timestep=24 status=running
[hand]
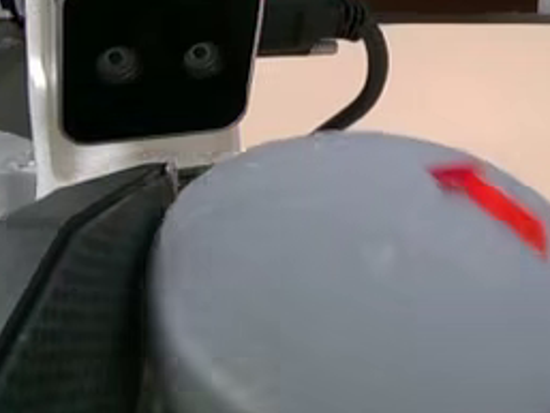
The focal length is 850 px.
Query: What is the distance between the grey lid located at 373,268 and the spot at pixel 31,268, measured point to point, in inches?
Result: roughly 1.3 inches
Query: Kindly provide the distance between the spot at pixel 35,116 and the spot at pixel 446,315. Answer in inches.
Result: roughly 5.0 inches
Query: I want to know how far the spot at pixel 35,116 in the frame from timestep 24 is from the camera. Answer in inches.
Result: roughly 7.4 inches
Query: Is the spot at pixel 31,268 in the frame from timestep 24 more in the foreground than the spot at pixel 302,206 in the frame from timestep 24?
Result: yes
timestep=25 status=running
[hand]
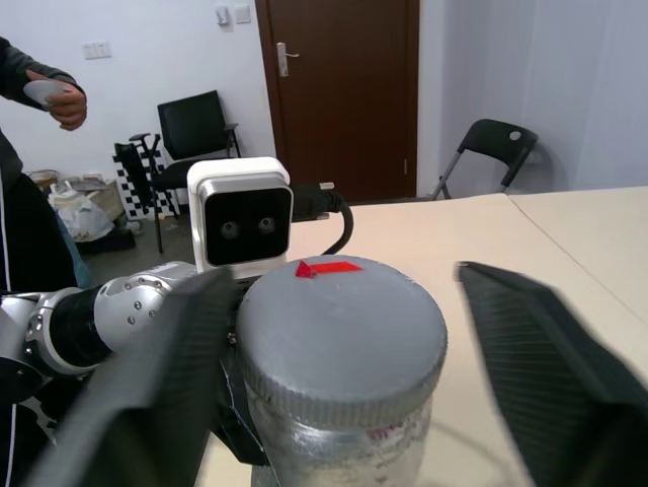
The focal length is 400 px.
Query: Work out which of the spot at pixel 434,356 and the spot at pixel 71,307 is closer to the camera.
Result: the spot at pixel 434,356
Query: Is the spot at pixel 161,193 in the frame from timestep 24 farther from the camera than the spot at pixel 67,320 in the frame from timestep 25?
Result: no
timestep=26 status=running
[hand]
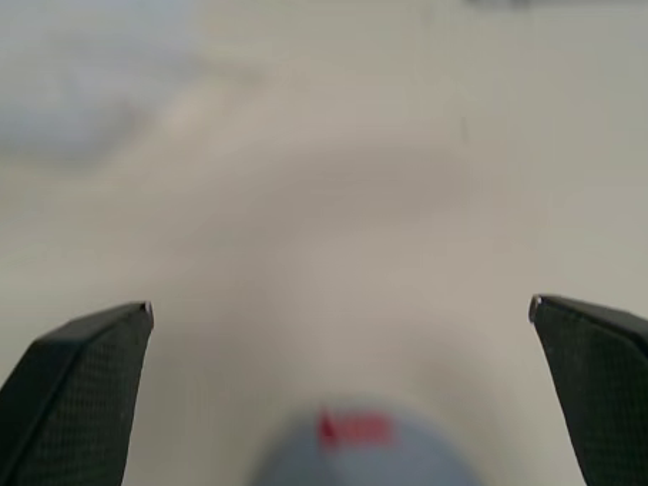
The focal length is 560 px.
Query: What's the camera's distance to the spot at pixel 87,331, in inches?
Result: roughly 3.0 inches
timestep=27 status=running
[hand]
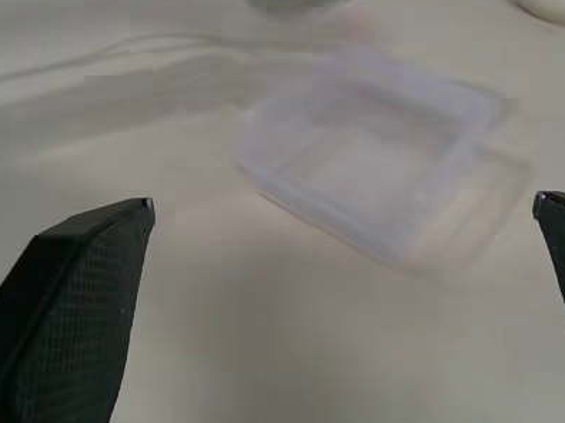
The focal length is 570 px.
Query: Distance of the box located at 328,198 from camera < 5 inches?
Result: no
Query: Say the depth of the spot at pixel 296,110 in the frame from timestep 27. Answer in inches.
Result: roughly 13.7 inches
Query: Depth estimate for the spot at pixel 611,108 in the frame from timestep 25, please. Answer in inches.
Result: roughly 38.0 inches
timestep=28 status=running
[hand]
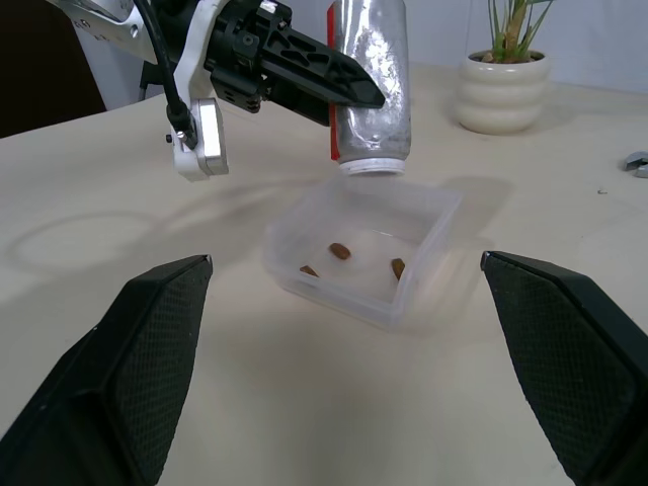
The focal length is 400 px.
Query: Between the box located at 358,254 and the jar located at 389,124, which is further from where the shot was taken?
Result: the box
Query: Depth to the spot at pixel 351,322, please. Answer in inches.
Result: roughly 9.4 inches
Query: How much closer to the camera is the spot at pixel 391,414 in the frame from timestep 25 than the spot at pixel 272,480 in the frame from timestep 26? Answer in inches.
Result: 1.8 inches
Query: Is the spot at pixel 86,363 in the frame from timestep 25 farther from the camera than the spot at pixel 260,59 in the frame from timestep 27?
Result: no
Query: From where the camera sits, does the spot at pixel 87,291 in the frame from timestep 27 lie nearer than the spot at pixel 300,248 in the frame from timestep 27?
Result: yes
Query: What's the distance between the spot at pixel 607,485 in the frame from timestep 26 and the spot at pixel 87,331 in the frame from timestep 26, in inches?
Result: roughly 3.0 inches
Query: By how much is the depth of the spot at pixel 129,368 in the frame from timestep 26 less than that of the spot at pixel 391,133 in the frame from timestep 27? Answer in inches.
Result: 9.5 inches
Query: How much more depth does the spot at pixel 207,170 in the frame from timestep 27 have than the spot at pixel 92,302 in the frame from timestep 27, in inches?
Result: roughly 9.0 inches
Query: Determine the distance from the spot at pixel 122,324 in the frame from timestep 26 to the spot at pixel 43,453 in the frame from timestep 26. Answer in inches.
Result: roughly 1.1 inches
